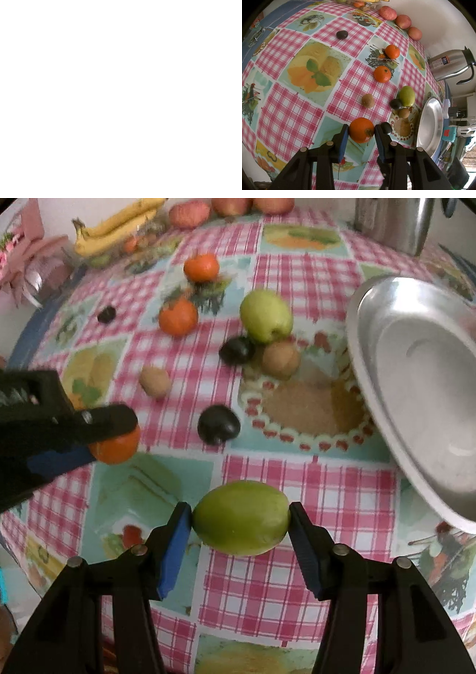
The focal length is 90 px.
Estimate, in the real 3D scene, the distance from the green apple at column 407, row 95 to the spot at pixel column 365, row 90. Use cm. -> 9.5
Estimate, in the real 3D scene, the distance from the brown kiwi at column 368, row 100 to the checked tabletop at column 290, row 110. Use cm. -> 14.1
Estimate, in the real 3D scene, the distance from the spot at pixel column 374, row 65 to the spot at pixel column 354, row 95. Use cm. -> 8.7
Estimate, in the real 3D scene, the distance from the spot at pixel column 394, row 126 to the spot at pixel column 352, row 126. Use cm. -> 12.7
